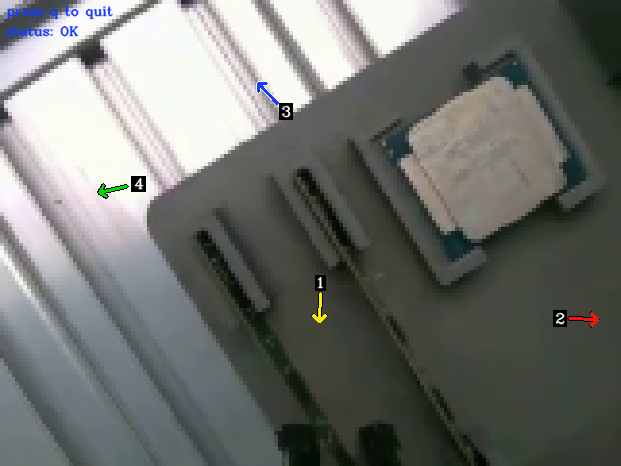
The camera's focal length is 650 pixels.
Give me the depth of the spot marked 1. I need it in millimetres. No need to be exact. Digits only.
220
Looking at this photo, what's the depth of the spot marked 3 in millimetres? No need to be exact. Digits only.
226
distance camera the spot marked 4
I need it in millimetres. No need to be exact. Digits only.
223
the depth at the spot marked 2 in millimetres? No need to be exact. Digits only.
223
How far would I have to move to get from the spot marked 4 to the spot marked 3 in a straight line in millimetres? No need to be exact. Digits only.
66
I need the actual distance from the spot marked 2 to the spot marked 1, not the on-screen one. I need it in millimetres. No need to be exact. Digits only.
95
